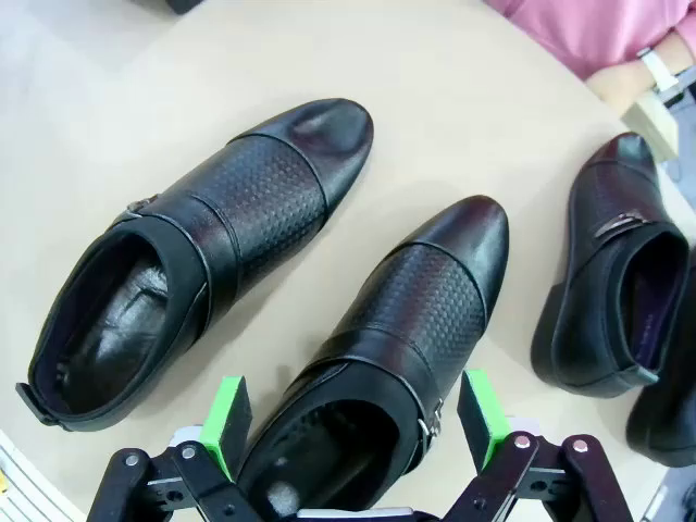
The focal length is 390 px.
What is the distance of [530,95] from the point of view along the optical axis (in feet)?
1.042

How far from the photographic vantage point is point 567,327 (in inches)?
9.51

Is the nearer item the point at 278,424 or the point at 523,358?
the point at 278,424

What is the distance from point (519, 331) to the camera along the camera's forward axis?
0.921ft

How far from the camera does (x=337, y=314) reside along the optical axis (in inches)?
10.37

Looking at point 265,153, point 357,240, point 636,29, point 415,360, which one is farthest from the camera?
point 636,29

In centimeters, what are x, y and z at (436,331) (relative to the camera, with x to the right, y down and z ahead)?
(4.7, 3.3, 20.3)

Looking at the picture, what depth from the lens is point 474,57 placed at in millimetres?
314

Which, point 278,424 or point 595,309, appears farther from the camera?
point 595,309

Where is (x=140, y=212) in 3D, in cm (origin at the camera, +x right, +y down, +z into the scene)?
(-9.9, -2.7, 17.0)

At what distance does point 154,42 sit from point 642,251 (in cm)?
43.8

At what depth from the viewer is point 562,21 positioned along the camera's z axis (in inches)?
13.09

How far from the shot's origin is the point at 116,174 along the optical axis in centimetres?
25.4

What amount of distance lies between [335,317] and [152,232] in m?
0.138

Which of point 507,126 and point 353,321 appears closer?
point 353,321

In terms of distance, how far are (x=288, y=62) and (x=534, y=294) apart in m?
0.269

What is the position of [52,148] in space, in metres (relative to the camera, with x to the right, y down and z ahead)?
(-0.241, -0.098, 0.248)

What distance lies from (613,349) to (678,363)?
0.533ft

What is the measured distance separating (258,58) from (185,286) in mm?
213

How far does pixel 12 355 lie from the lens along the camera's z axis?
0.722 ft

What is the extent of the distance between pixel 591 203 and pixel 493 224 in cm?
10.1

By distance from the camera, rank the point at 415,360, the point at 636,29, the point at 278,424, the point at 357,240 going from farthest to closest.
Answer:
the point at 636,29 → the point at 357,240 → the point at 415,360 → the point at 278,424

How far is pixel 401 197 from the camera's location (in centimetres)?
28.2
